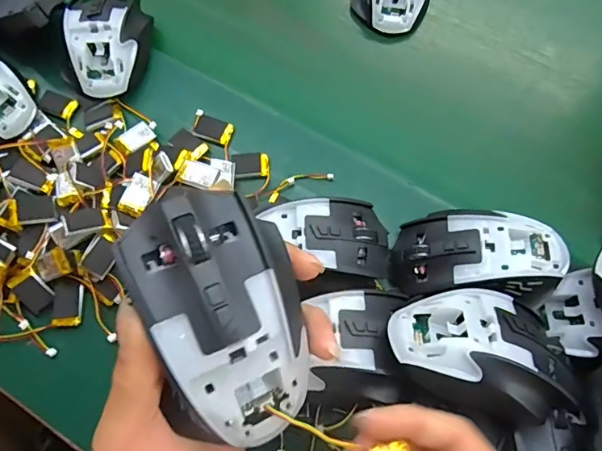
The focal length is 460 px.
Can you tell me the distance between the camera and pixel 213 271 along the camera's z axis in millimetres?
184

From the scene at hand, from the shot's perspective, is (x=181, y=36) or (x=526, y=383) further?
(x=181, y=36)

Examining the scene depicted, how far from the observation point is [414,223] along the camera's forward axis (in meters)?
0.35

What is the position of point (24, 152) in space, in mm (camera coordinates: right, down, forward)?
(-225, -59, 378)

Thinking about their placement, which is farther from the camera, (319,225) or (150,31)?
(150,31)

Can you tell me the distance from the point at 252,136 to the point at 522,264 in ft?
0.78

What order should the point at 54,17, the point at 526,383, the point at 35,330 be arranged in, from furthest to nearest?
the point at 54,17, the point at 35,330, the point at 526,383

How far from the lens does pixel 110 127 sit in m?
0.40

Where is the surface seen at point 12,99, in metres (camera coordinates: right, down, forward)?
(-0.239, -0.105, 0.383)

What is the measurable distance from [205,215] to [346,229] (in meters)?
0.15

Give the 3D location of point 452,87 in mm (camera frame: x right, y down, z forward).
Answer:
(149, -135, 443)

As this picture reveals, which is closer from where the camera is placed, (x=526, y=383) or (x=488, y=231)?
(x=526, y=383)

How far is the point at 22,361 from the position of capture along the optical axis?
0.36m

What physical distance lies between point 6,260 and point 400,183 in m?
0.31

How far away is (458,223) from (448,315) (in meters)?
0.07

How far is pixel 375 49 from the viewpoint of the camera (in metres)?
0.46

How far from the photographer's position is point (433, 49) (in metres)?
0.45

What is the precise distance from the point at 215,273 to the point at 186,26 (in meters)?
0.35

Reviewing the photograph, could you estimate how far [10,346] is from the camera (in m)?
0.35

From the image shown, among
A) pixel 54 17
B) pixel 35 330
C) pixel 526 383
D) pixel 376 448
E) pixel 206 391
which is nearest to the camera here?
pixel 206 391

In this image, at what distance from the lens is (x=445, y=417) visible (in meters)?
0.21

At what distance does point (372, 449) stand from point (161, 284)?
0.397ft

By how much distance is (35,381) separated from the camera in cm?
36.7
